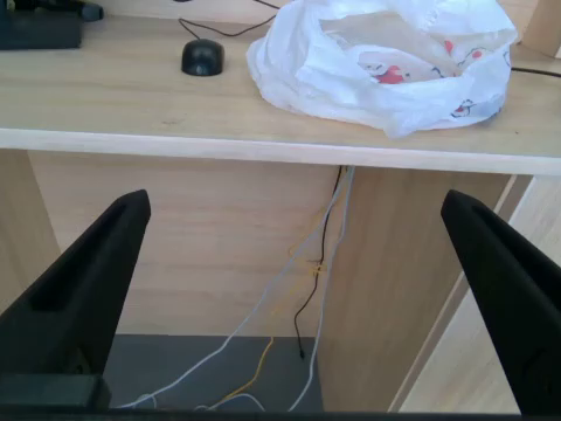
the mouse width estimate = 0.048 meters
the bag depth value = 0.436 meters
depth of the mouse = 0.442 meters
